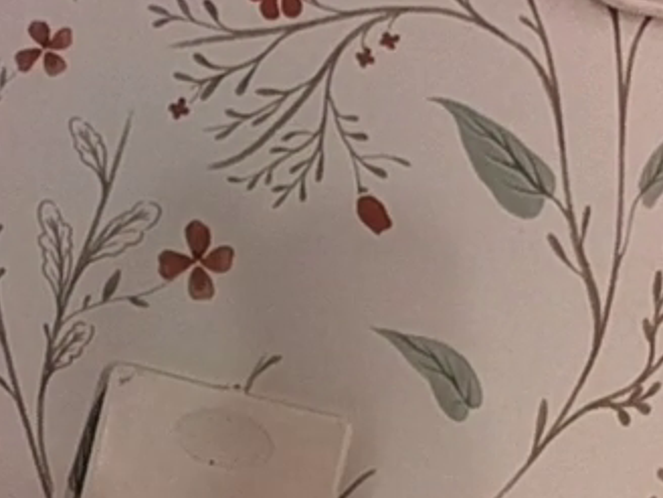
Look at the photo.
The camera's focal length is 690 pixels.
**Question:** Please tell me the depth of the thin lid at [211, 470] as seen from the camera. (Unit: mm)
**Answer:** approximately 128 millimeters

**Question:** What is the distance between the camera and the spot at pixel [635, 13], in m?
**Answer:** approximately 0.147 meters

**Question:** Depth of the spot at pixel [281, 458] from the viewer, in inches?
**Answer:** approximately 5.1 inches

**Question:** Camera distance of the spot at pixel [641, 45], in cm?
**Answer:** approximately 14.7 centimeters

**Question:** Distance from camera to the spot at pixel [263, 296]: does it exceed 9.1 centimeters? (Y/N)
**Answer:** Y

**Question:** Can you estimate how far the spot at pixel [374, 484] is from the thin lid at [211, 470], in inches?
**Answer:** approximately 1.3 inches

